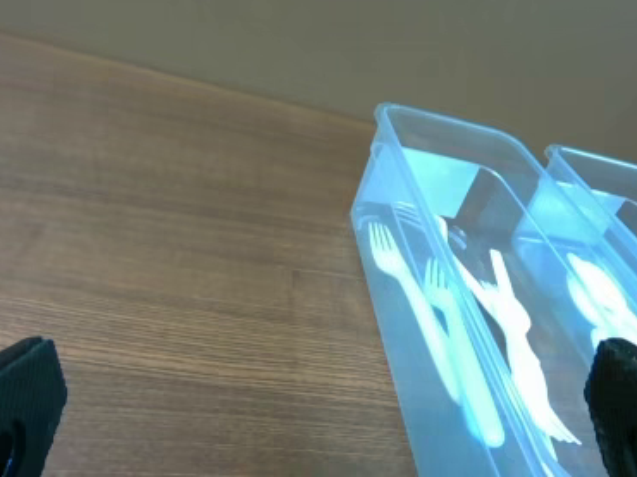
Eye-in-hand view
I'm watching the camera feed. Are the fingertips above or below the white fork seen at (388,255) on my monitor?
below
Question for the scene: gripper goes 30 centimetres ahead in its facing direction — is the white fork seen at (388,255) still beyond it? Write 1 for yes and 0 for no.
0
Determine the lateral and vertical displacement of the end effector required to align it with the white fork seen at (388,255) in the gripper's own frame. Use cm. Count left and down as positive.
-4, 15
